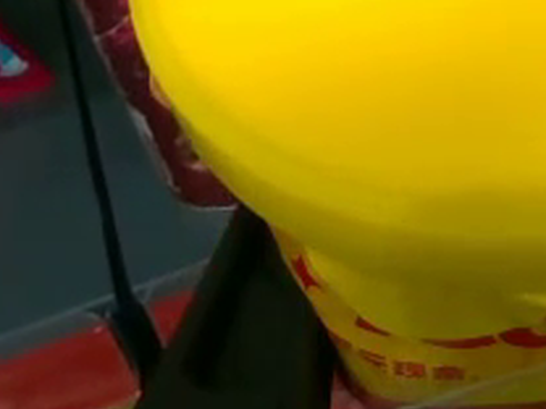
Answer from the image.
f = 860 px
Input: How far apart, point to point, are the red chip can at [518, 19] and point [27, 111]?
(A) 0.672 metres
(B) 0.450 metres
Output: B
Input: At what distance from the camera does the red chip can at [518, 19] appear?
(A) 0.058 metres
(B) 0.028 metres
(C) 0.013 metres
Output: A
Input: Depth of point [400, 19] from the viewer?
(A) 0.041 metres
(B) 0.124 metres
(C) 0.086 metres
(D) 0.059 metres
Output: D
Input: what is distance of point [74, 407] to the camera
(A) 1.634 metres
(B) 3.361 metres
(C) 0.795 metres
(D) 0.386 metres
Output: D
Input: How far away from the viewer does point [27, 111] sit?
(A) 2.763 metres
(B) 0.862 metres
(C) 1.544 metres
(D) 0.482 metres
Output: D
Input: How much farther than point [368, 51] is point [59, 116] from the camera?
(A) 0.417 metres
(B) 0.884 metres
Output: A
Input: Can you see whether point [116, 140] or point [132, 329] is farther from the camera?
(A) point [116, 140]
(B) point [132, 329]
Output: A
